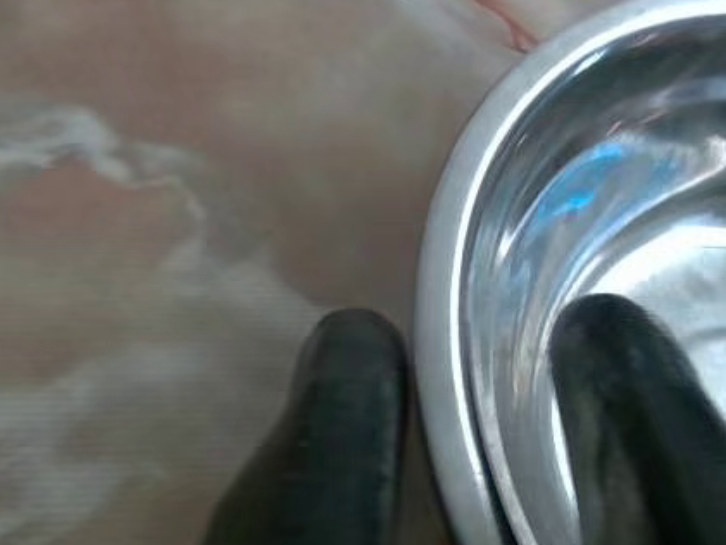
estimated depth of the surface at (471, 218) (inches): 3.9
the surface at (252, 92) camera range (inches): 6.9
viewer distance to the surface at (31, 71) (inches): 6.7
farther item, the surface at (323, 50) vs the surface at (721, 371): surface at (323, 50)
